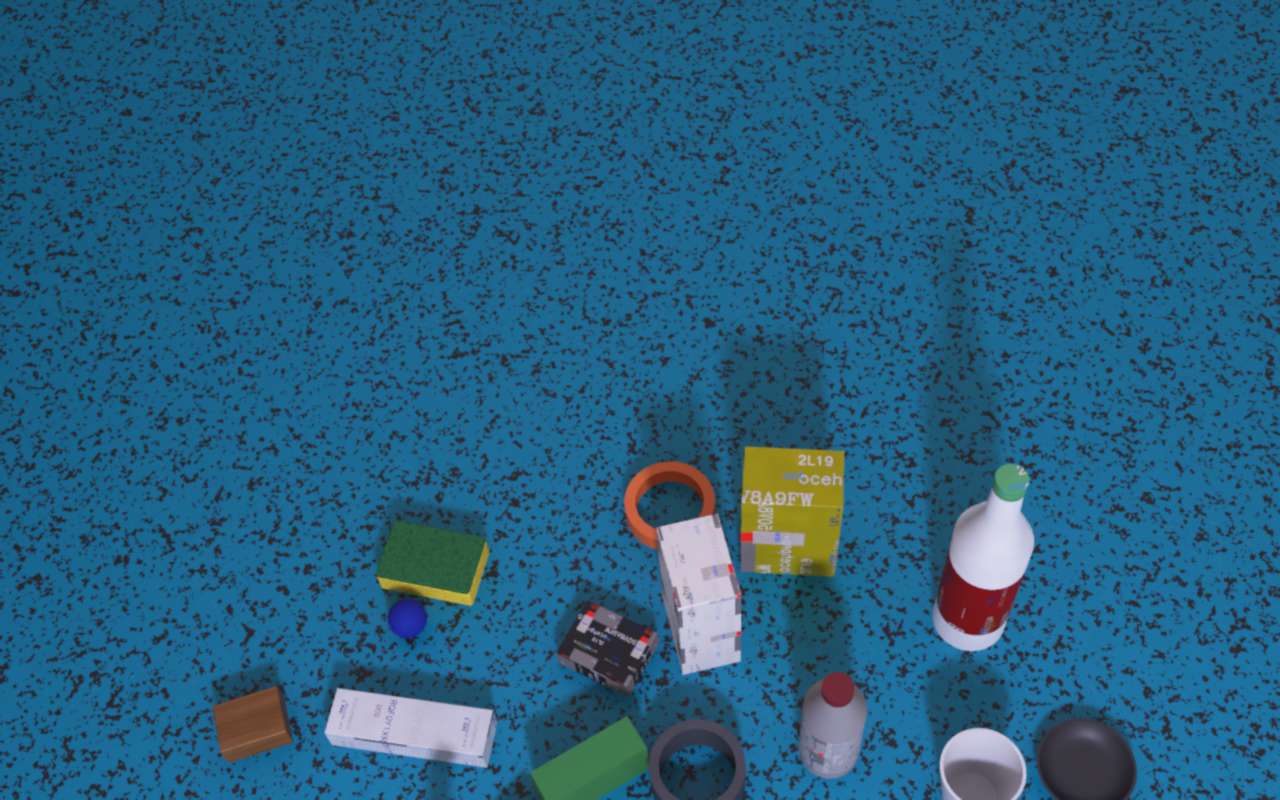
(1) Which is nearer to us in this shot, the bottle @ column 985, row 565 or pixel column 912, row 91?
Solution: the bottle @ column 985, row 565
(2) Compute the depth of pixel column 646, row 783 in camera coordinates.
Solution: 155 centimetres
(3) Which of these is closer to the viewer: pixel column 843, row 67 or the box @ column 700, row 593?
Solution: the box @ column 700, row 593
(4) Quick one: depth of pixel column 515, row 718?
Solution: 159 centimetres
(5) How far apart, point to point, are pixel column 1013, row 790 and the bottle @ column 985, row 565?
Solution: 22 centimetres
